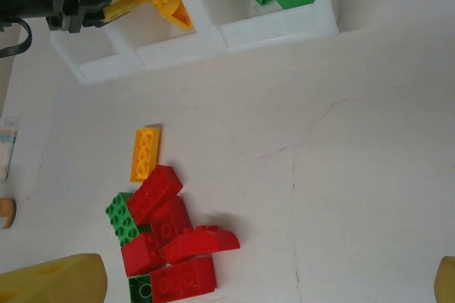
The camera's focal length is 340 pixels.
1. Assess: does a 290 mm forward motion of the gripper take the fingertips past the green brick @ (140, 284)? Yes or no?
Yes.
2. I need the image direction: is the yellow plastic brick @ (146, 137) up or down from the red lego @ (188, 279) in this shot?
Up.
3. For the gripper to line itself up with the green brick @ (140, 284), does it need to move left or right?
Left.
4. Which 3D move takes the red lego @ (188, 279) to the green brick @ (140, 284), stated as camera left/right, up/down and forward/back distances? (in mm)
Left: 56 mm, down: 17 mm, forward: 31 mm.
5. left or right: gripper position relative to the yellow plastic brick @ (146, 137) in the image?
Right.
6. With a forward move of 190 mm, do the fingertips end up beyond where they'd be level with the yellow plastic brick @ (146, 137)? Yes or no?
No.
